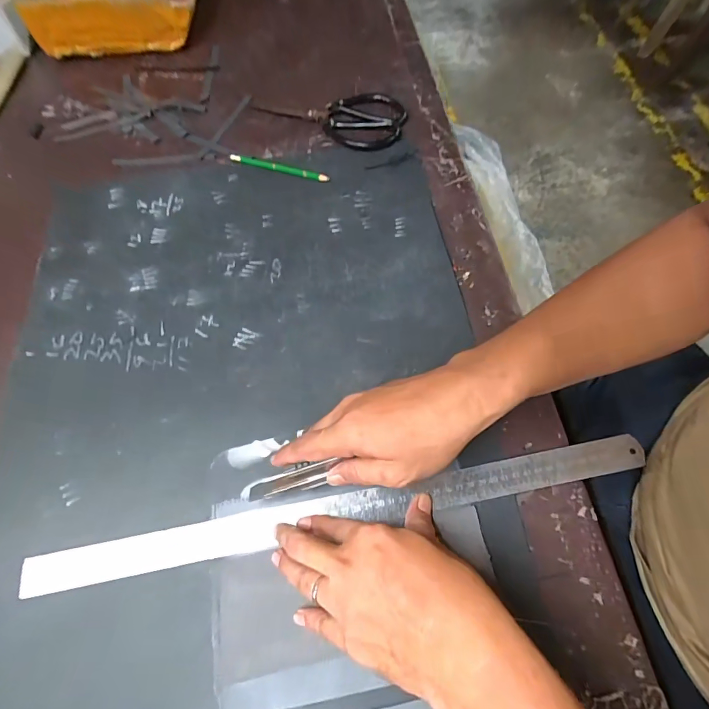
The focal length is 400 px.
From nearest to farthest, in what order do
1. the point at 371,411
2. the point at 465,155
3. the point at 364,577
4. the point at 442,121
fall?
the point at 364,577 → the point at 371,411 → the point at 442,121 → the point at 465,155

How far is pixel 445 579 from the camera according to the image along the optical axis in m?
0.231

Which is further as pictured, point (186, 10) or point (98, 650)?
point (186, 10)

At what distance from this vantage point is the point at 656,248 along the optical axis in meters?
0.307

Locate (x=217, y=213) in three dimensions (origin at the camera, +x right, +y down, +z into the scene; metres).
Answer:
(-0.172, -0.178, 0.505)

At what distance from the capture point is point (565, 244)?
4.729 feet

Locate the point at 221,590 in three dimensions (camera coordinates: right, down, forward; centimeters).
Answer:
(-10.7, 18.9, 32.1)

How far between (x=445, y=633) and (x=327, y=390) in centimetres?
22.1

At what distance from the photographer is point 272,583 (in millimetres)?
320

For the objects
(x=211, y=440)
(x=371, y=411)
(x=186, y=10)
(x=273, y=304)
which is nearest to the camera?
(x=371, y=411)

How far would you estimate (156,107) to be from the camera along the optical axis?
619mm

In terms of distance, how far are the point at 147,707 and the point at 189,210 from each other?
1.638 feet

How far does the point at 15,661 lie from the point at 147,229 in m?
0.434

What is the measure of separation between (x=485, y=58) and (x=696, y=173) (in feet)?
3.782

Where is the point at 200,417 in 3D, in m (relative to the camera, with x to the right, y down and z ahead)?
(-0.148, 0.060, 0.385)

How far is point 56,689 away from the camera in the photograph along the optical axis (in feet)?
0.977

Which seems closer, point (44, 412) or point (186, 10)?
point (44, 412)

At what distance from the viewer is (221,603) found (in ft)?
1.041

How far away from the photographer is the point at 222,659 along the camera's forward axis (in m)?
0.301

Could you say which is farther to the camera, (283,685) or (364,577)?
(283,685)

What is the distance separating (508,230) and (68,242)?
1194 millimetres

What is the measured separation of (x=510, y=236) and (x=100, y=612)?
133.6 centimetres

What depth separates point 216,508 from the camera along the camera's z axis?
346mm
